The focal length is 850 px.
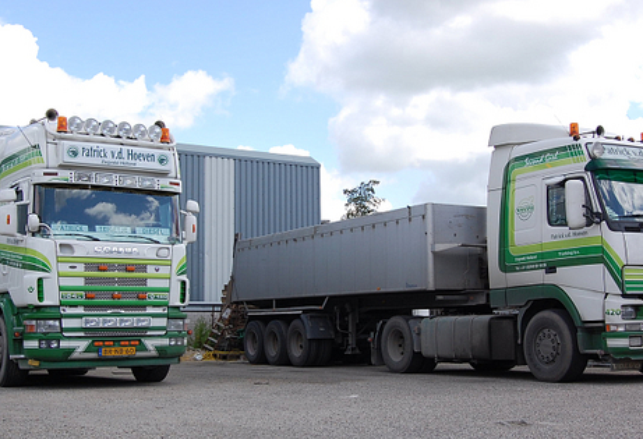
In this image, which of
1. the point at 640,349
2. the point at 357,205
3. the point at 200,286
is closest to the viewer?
the point at 640,349

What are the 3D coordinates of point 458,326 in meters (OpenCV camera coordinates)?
(2.36, 1.85, 14.59)

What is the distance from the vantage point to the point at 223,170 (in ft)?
100

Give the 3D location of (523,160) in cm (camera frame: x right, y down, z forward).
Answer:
(323, -93, 1356)

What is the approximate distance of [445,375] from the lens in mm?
15313

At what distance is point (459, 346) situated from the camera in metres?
14.5

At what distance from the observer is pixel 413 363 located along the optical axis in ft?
51.4

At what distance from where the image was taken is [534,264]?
1321 cm

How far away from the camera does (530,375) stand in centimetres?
1495

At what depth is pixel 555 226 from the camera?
12864mm

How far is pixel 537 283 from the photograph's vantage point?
1315cm

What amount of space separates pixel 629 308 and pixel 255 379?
6287 millimetres

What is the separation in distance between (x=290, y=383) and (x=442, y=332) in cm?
300

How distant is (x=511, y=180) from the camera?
1378 cm

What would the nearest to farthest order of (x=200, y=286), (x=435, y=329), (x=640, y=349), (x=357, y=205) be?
(x=640, y=349) → (x=435, y=329) → (x=200, y=286) → (x=357, y=205)

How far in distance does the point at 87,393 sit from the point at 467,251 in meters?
7.00

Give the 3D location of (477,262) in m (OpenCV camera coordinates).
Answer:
(2.78, 0.77, 15.11)

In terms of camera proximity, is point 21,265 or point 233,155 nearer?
point 21,265

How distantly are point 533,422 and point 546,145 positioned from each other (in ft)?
20.1

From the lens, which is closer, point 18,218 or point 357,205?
point 18,218

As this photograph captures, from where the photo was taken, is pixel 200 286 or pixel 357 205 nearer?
pixel 200 286

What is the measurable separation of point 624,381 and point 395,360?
4481 mm

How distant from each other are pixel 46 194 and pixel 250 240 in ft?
33.9
